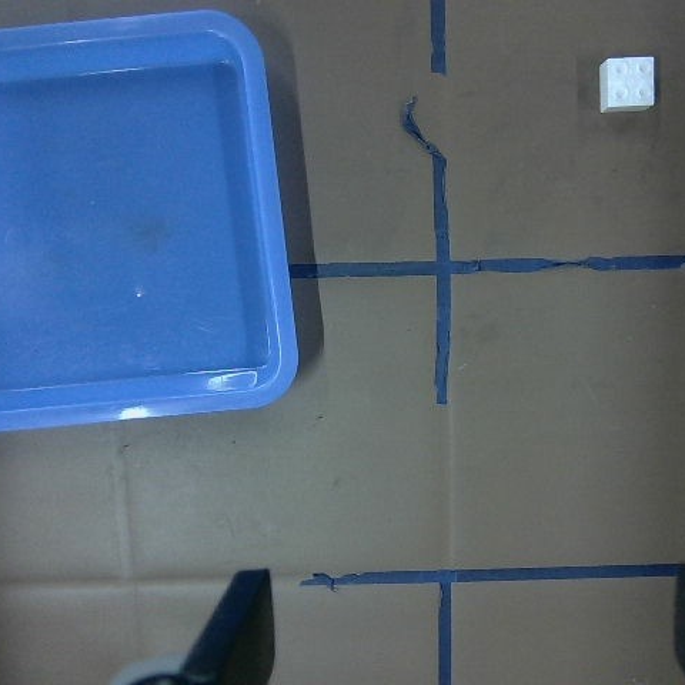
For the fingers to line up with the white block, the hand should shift 12 centimeters to the right.
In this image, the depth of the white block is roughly 44 centimeters.
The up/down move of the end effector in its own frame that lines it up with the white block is 21 centimeters up.
